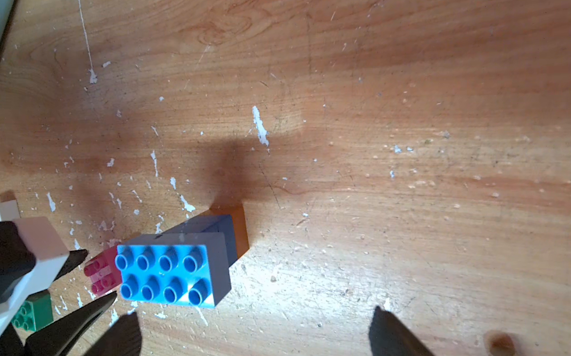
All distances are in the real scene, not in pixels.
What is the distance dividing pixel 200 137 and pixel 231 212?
0.202ft

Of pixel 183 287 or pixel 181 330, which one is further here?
pixel 181 330

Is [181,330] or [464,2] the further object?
[181,330]

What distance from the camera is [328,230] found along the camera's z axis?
214 mm

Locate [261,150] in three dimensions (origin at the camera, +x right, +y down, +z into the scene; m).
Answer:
(-0.019, -0.020, 0.220)

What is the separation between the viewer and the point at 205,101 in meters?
0.23

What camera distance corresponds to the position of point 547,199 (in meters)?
0.17

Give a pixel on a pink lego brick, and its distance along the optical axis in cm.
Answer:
(101, 274), 24.5 cm

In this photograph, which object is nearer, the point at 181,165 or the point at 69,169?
the point at 181,165

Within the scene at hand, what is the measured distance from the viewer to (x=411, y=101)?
186 mm

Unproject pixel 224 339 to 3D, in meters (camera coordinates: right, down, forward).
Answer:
(-0.052, 0.124, 0.256)

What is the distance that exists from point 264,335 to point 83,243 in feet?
0.67

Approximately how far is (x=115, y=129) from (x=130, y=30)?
0.272 feet

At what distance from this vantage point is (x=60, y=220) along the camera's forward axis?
30.4 centimetres

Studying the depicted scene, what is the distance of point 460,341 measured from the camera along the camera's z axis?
7.84 inches

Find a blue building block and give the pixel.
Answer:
(174, 272)

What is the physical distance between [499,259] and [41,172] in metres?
0.40

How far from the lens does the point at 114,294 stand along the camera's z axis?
0.25 meters

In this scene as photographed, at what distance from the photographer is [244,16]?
0.683 ft
